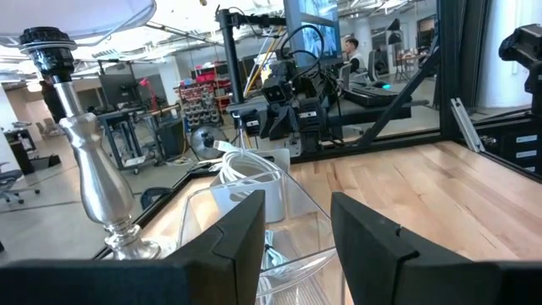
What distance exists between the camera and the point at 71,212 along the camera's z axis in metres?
2.760

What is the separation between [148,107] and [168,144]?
0.628 m

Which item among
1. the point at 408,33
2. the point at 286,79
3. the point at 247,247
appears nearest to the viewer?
the point at 247,247

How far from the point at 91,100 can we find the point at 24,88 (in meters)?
1.424

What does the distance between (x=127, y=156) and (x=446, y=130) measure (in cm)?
386.1

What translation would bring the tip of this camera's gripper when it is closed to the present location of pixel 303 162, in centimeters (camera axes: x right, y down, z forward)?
(6.8, -0.1, 60.2)

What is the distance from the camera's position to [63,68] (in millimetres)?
313

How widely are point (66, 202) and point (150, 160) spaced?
104.3cm

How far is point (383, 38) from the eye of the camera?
10.843 ft

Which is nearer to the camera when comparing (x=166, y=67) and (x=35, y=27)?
(x=35, y=27)

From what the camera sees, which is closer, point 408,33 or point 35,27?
point 35,27

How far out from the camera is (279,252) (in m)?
0.365

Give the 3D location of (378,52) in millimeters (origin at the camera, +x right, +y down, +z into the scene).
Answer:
(1289, -1270, 3359)

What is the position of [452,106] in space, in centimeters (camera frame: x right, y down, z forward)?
(46.6, -12.7, 70.7)

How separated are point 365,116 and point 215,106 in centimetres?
329.1

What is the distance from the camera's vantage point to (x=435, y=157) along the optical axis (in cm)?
61.1

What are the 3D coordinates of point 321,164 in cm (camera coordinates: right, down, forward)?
(11.8, 2.3, 67.9)

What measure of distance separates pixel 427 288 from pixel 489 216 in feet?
1.497

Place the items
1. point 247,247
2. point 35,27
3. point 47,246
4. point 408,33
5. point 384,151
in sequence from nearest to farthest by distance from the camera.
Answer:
point 247,247, point 35,27, point 384,151, point 47,246, point 408,33

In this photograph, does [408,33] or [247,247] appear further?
[408,33]

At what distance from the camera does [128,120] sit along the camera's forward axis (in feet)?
11.898

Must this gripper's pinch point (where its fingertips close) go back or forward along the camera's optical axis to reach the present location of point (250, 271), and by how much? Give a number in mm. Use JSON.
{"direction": "back", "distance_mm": 32}

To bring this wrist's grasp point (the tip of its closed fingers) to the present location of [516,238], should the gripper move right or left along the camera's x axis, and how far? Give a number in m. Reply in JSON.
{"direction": "right", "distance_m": 0.299}

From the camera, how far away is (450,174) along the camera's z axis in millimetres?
527

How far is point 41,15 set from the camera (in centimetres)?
31.8

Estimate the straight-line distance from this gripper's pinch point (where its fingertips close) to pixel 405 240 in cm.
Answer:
4.8

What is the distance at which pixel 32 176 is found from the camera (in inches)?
165.96
